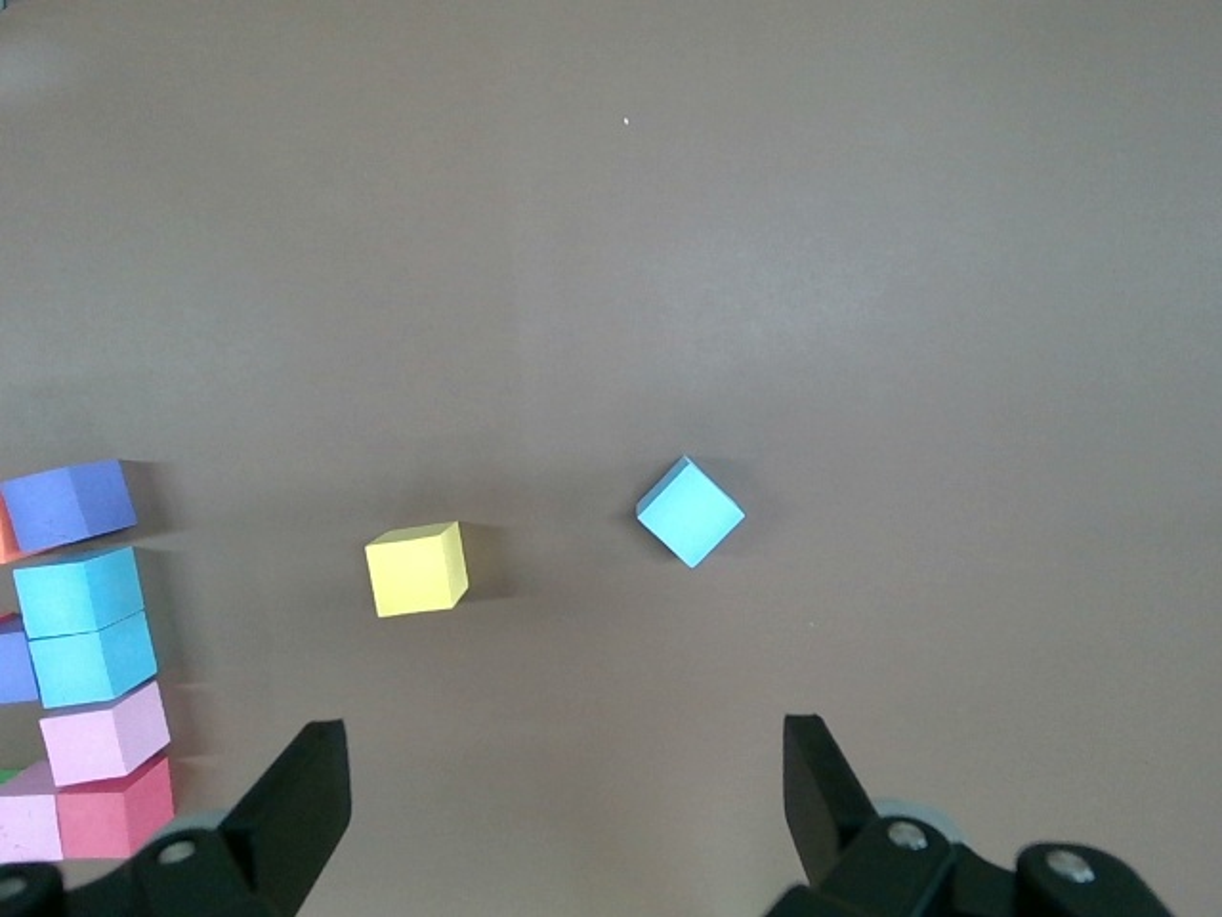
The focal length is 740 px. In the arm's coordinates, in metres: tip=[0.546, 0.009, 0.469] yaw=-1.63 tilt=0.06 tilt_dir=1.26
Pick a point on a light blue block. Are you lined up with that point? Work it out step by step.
Light blue block: pixel (684, 507)
Where the gripper would land: (629, 475)
Gap right in the picture ≈ 0.044 m
Gap up in the picture ≈ -0.018 m
Picture right, in the arm's axes = (cos(yaw), sin(yaw)) = (cos(-1.63), sin(-1.63)) = (-0.059, -0.998)
Picture up, in the arm's axes = (-sin(yaw), cos(yaw)) = (0.998, -0.059)
Move = gap right × picture right + gap up × picture up = 0.044 × (-0.059, -0.998) + (-0.018) × (0.998, -0.059) = (-0.021, -0.043) m
New position = tip + move = (0.546, 0.009) + (-0.021, -0.043) = (0.525, -0.034) m
Distance to move = √((-0.021)² + (-0.043)²) = 0.048 m
Lined up (within 0.02 m)? 0.048 ≥ 0.02, so no
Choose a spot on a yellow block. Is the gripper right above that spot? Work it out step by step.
Yellow block: pixel (417, 568)
Where the gripper would land: (629, 475)
Gap right in the picture ≈ -0.167 m
Gap up in the picture ≈ -0.066 m
Picture right, in the arm's axes = (cos(yaw), sin(yaw)) = (cos(-1.63), sin(-1.63)) = (-0.059, -0.998)
Picture up, in the arm's axes = (-sin(yaw), cos(yaw)) = (0.998, -0.059)
Move = gap right × picture right + gap up × picture up = -0.167 × (-0.059, -0.998) + (-0.066) × (0.998, -0.059) = (-0.056, 0.171) m
New position = tip + move = (0.546, 0.009) + (-0.056, 0.171) = (0.490, 0.180) m
Distance to move = √((-0.056)² + 0.171²) = 0.180 m
Lined up (within 0.02 m)? 0.180 ≥ 0.02, so no
